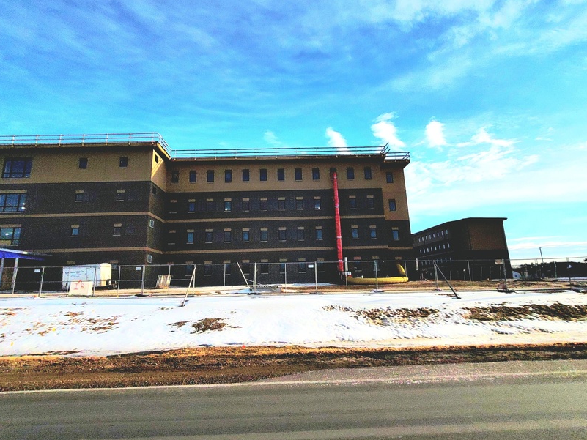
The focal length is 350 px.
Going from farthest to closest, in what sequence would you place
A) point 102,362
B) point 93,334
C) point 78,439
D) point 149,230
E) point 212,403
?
point 149,230 > point 93,334 > point 102,362 > point 212,403 > point 78,439

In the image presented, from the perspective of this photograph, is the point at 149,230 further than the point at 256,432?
Yes

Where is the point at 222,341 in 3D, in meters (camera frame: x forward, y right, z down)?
(12.33, -2.47, 4.22)

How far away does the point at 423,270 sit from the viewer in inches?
1726

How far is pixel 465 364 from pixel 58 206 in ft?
138

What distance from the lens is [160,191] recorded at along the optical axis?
139 ft

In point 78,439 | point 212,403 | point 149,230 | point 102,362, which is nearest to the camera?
point 78,439

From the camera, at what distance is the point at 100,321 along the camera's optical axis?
14877 mm

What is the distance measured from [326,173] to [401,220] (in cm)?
1165

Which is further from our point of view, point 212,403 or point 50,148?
point 50,148

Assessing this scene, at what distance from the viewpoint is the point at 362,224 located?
44037mm

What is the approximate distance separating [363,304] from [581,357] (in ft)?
27.8

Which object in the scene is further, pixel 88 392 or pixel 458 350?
pixel 458 350

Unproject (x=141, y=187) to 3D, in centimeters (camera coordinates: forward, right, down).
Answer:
(3899, -1686, -359)

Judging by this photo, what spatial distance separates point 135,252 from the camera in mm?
37076

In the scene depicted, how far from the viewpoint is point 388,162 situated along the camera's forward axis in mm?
47806

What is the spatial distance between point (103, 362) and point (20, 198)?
37977 millimetres

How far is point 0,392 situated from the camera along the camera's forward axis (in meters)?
7.57

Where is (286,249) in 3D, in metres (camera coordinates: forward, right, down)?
(42.68, -0.90, 3.51)

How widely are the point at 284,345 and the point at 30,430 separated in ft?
24.4

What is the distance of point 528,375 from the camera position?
8213 millimetres

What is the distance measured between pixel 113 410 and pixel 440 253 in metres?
65.6

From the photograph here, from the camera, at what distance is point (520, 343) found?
446 inches
